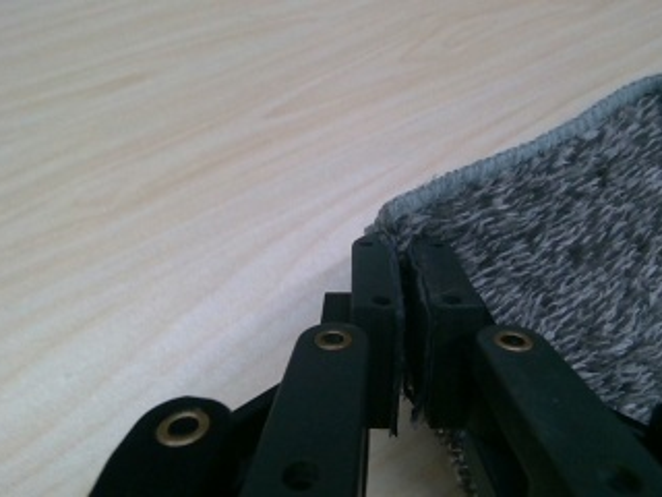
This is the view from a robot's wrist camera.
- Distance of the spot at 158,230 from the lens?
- 0.172 m
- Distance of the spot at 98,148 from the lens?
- 0.194 m
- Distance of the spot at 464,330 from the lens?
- 0.075 m
